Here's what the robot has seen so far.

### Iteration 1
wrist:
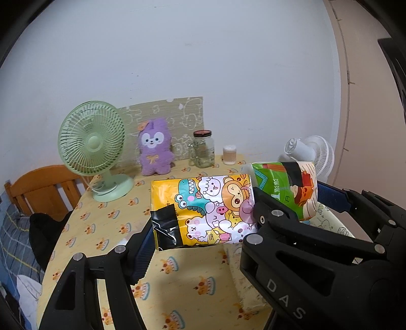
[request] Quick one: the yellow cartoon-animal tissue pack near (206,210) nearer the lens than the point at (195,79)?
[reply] Yes.
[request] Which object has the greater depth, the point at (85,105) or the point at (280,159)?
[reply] The point at (280,159).

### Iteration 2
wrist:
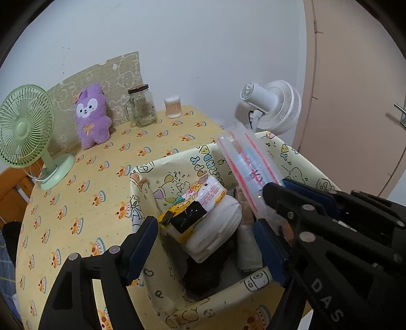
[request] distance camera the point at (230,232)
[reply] 6 inches.
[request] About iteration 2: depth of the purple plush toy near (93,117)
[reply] 15 inches.
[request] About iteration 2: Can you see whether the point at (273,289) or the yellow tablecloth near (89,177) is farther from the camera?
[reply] The yellow tablecloth near (89,177).
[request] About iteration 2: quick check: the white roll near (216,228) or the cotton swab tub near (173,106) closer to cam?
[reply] The white roll.
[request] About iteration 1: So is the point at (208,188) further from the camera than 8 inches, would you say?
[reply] No.
